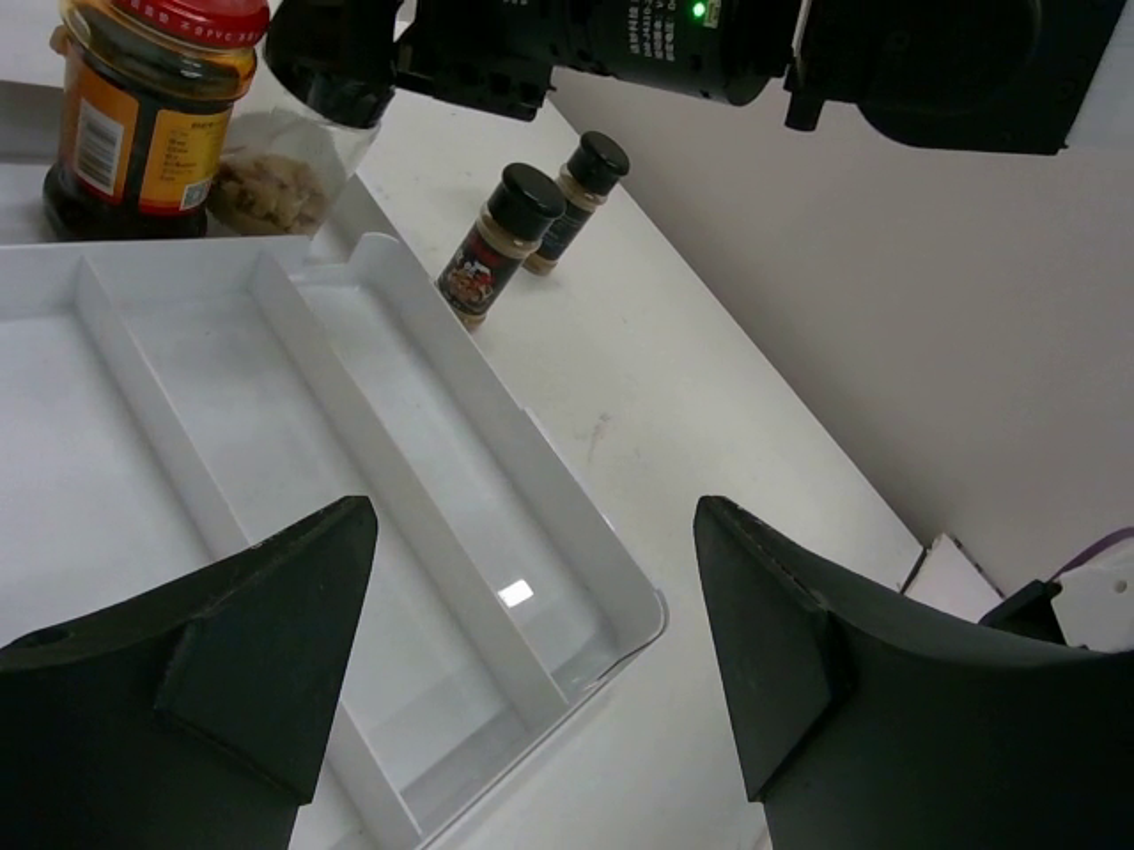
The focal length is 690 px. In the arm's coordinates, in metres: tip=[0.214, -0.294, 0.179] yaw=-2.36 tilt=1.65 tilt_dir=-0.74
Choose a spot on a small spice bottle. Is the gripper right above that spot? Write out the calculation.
Small spice bottle: pixel (509, 229)
Where the gripper would land: (293, 750)
Offset right in the image ≈ 0.024 m
Offset up in the image ≈ 0.260 m
Image right, in the arm's axes = (cos(yaw), sin(yaw)) = (cos(-2.36), sin(-2.36)) = (-0.710, -0.704)
Image up, in the arm's axes = (-sin(yaw), cos(yaw)) = (0.704, -0.710)
Move = offset right × image right + offset up × image up = 0.024 × (-0.710, -0.704) + 0.260 × (0.704, -0.710) = (0.166, -0.201) m
New position = tip + move = (0.214, -0.294) + (0.166, -0.201) = (0.380, -0.495) m
Length of the move = √(0.166² + (-0.201)²) = 0.261 m
Lined up (within 0.02 m)? 0.261 ≥ 0.02, so no
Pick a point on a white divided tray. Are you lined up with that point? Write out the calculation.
White divided tray: pixel (202, 390)
Where the gripper would land: (293, 750)
Offset right in the image ≈ -0.081 m
Offset up in the image ≈ 0.138 m
Image right, in the arm's axes = (cos(yaw), sin(yaw)) = (cos(-2.36), sin(-2.36)) = (-0.710, -0.704)
Image up, in the arm's axes = (-sin(yaw), cos(yaw)) = (0.704, -0.710)
Move = offset right × image right + offset up × image up = -0.081 × (-0.710, -0.704) + 0.138 × (0.704, -0.710) = (0.155, -0.041) m
New position = tip + move = (0.214, -0.294) + (0.155, -0.041) = (0.369, -0.335) m
Length of the move = √(0.155² + (-0.041)²) = 0.160 m
Lined up (within 0.02 m)? 0.160 ≥ 0.02, so no
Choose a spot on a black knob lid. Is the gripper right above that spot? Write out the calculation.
Black knob lid: pixel (599, 163)
Where the gripper would land: (293, 750)
Offset right in the image ≈ 0.075 m
Offset up in the image ≈ 0.365 m
Image right, in the arm's axes = (cos(yaw), sin(yaw)) = (cos(-2.36), sin(-2.36)) = (-0.710, -0.704)
Image up, in the arm's axes = (-sin(yaw), cos(yaw)) = (0.704, -0.710)
Move = offset right × image right + offset up × image up = 0.075 × (-0.710, -0.704) + 0.365 × (0.704, -0.710) = (0.204, -0.312) m
New position = tip + move = (0.214, -0.294) + (0.204, -0.312) = (0.418, -0.606) m
Length of the move = √(0.204² + (-0.312)²) = 0.373 m
Lined up (within 0.02 m)? 0.373 ≥ 0.02, so no
